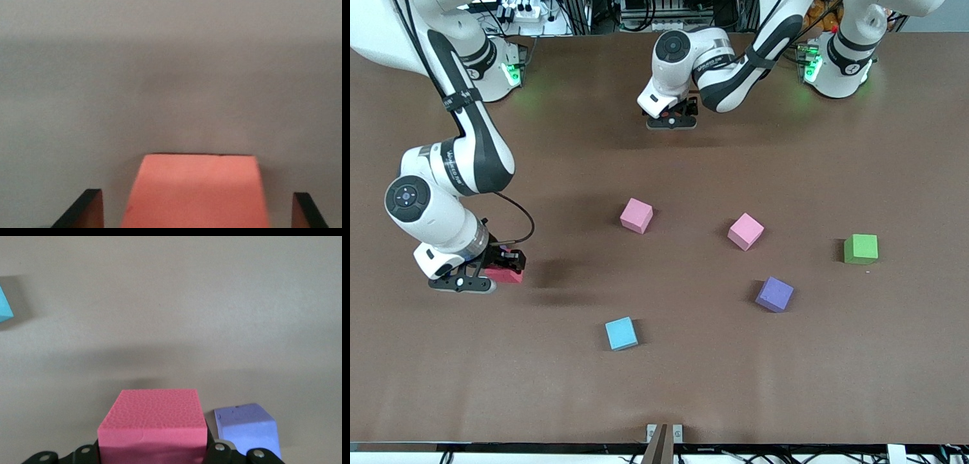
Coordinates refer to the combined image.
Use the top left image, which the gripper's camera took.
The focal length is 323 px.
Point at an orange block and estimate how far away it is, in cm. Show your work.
Pixel: (196, 216)
Endpoints: (123, 217), (268, 217)
Size in pixels = 268 - 123 = 145 px
Physical size ≈ 6.3 cm
Depth = focal length * physical size / size in pixels = 323 * 6.3 / 145 = 14.0 cm
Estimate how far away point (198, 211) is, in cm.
14.5
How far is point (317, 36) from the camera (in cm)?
16.7
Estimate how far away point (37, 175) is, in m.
0.191
